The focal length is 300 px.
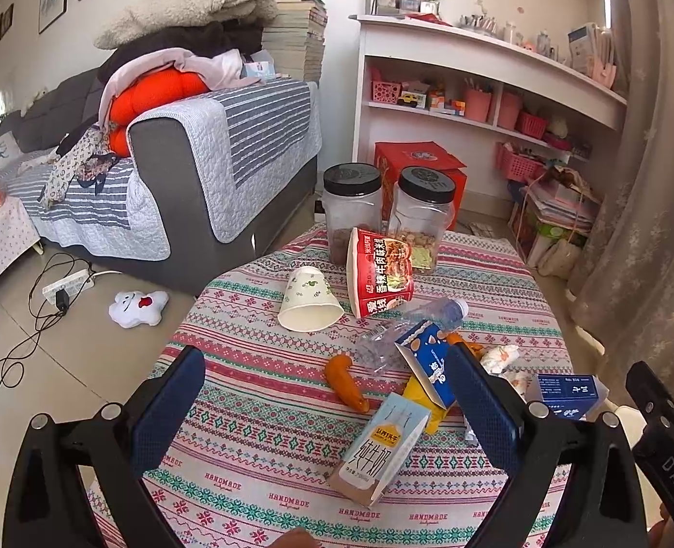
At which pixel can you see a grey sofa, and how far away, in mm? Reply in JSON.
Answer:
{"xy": [176, 178], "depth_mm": 507}

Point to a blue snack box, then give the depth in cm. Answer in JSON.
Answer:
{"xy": [428, 364], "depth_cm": 32.3}

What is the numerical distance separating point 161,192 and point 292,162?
0.459 meters

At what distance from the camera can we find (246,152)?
628 millimetres

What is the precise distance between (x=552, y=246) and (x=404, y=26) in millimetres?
892

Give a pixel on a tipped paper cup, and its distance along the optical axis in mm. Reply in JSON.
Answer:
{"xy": [308, 301], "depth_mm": 381}

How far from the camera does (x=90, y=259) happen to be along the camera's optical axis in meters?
0.797

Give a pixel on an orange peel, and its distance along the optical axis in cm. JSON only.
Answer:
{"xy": [344, 384], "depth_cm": 32.7}

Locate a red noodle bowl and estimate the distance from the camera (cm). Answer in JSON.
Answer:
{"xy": [382, 272], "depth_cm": 40.4}

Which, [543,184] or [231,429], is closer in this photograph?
[231,429]

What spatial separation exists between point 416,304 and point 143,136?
604mm

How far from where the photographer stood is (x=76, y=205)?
0.599m

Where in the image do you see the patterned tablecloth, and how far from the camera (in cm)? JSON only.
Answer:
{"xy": [259, 434], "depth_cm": 28.7}

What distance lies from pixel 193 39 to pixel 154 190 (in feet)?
1.346

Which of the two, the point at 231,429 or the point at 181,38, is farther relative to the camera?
the point at 181,38

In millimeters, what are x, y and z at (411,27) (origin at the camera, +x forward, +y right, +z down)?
(577, 211, -655)

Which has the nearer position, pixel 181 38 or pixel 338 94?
pixel 181 38

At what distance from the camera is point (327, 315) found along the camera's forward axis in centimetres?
41.6

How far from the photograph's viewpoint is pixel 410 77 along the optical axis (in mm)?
932

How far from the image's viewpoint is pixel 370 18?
1.810ft

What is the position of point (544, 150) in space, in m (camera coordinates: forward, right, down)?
(0.995, 0.923, -0.533)

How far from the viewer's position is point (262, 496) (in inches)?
9.13

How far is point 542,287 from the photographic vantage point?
90.5cm
